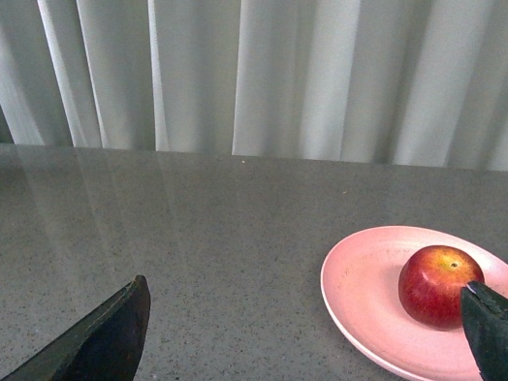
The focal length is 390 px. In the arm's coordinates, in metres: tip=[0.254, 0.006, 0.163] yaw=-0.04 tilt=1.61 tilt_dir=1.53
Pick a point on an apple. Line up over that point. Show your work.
Apple: pixel (433, 275)
Spot straight below the gripper: below the image
Offset right in the image ~ 0.153 m
Offset up in the image ~ 0.211 m
Image right, in the arm's axes = (cos(yaw), sin(yaw)) = (cos(-0.04), sin(-0.04)) = (0.999, -0.040)
Image up, in the arm's axes = (-sin(yaw), cos(yaw)) = (0.040, 0.999)
Move = offset right * image right + offset up * image up = 0.153 * (0.999, -0.040) + 0.211 * (0.040, 0.999) = (0.161, 0.205) m
New position = tip + move = (0.254, 0.006) + (0.161, 0.205) = (0.415, 0.211) m
Distance to move = sqrt(0.161**2 + 0.205**2) = 0.261 m
Lined up before the move (within 0.02 m)? 0.261 >= 0.02, so no
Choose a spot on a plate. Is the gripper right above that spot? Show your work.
Plate: pixel (360, 272)
Spot straight below the gripper: below the image
Offset right in the image ~ 0.108 m
Offset up in the image ~ 0.288 m
Image right, in the arm's axes = (cos(yaw), sin(yaw)) = (cos(-0.04), sin(-0.04)) = (0.999, -0.040)
Image up, in the arm's axes = (-sin(yaw), cos(yaw)) = (0.040, 0.999)
Move = offset right * image right + offset up * image up = 0.108 * (0.999, -0.040) + 0.288 * (0.040, 0.999) = (0.119, 0.283) m
New position = tip + move = (0.254, 0.006) + (0.119, 0.283) = (0.373, 0.289) m
Distance to move = sqrt(0.119**2 + 0.283**2) = 0.307 m
Lined up (within 0.02 m)? 0.307 >= 0.02, so no
